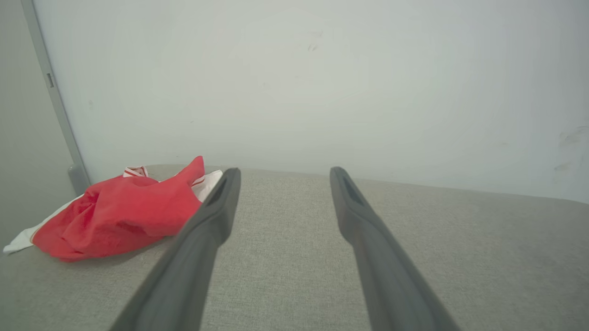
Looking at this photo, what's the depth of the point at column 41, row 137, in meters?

approximately 0.593m

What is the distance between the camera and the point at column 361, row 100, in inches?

approximately 22.9in

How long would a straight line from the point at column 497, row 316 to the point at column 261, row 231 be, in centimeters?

approximately 29.1cm

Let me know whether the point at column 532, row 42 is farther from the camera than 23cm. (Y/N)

Y

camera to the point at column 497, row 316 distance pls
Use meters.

approximately 0.235m

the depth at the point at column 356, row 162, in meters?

approximately 0.661m

